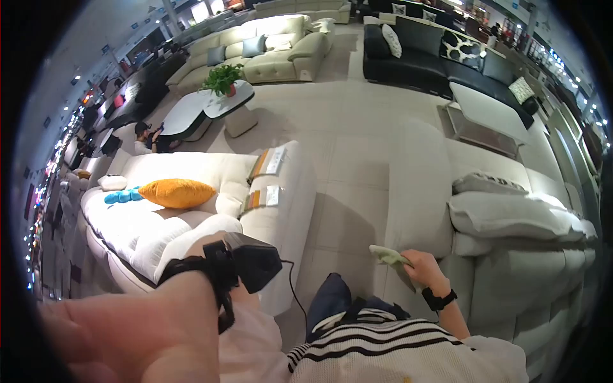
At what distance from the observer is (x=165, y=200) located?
866 mm

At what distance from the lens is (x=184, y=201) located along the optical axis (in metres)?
0.961

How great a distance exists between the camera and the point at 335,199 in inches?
60.84

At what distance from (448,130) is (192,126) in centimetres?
295.9

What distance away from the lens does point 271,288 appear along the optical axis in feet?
2.954

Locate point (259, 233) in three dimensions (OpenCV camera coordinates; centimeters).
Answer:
(-29.3, 18.6, 95.5)

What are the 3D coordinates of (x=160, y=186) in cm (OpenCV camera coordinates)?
(-88.7, -5.9, 84.7)

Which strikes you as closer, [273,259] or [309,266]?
[273,259]

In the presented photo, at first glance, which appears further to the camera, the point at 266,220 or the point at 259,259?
the point at 266,220

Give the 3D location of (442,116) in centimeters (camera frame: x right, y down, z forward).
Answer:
(147.8, -95.2, 184.8)

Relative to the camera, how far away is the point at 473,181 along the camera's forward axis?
0.840 meters

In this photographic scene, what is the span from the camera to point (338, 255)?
1.386 metres

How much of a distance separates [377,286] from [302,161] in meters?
1.045

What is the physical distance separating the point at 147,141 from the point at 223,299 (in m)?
3.150

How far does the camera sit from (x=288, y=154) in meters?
1.119

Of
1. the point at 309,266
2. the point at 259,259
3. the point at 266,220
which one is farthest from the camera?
the point at 309,266

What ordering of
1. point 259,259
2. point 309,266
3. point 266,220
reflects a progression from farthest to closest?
point 309,266 > point 266,220 > point 259,259

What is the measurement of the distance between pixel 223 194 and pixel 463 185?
4.946ft

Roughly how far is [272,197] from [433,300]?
2.751 ft

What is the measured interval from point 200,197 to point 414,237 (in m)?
1.239

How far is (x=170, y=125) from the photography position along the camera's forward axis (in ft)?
5.877

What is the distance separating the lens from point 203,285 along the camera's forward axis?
106 millimetres
